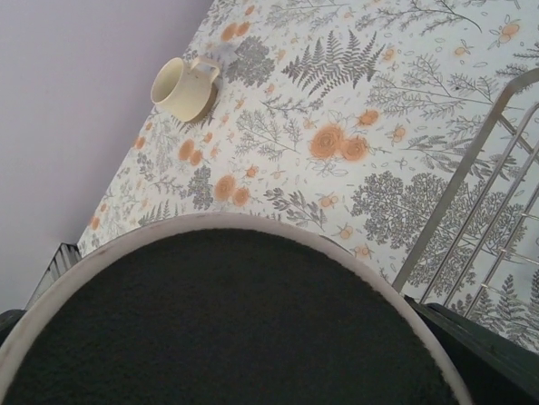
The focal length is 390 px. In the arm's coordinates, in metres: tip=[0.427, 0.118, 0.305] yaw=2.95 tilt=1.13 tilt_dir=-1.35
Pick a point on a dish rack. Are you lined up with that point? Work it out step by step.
Dish rack: pixel (537, 151)
Going straight down, the gripper lands at: (225, 329)
Error right in the image ~ 0.085 m
Error up in the image ~ 0.168 m
Image right, in the arm's axes = (cos(yaw), sin(yaw)) = (cos(2.95), sin(2.95)) = (-0.982, 0.190)
Image up, in the arm's axes = (-sin(yaw), cos(yaw)) = (-0.190, -0.982)
Move = error right * image right + error up * image up = 0.085 * (-0.982, 0.190) + 0.168 * (-0.190, -0.982) = (-0.115, -0.149) m
Goal = tip + move = (0.427, 0.118) + (-0.115, -0.149) = (0.312, -0.031) m
Length of the move = sqrt((-0.115)**2 + (-0.149)**2) = 0.188 m
Lined up (within 0.02 m)? 0.188 >= 0.02, so no
